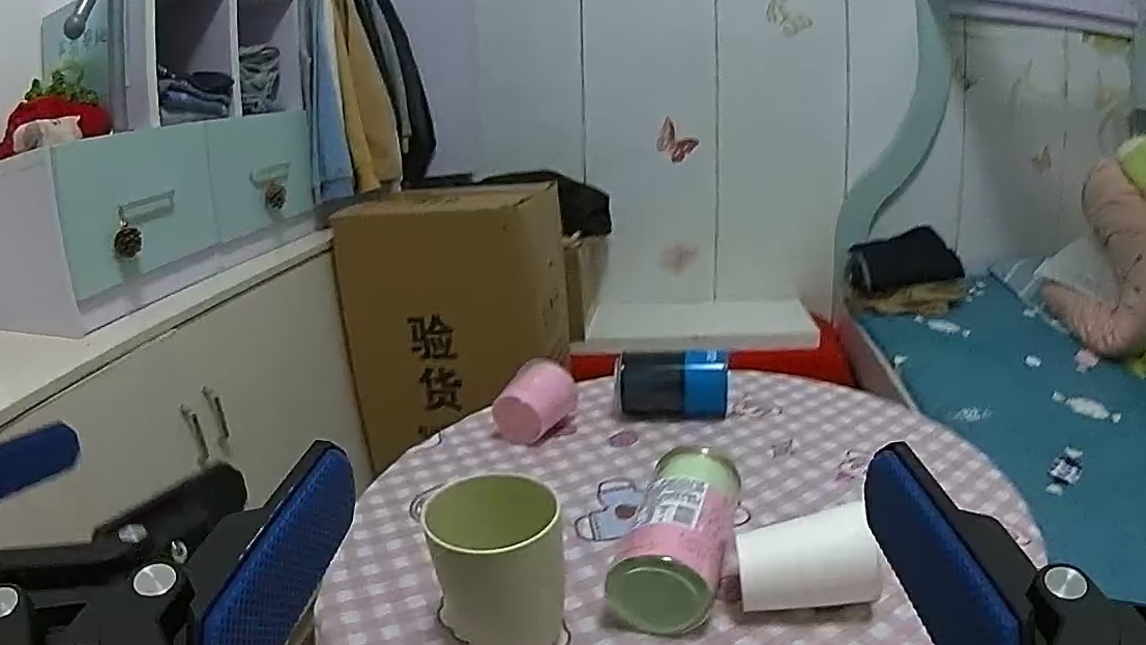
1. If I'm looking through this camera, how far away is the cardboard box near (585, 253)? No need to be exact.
1832 mm.
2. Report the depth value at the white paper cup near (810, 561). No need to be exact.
348 mm.
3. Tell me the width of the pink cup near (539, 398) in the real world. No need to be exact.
61 mm.
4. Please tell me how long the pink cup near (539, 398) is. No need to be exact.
92 mm.
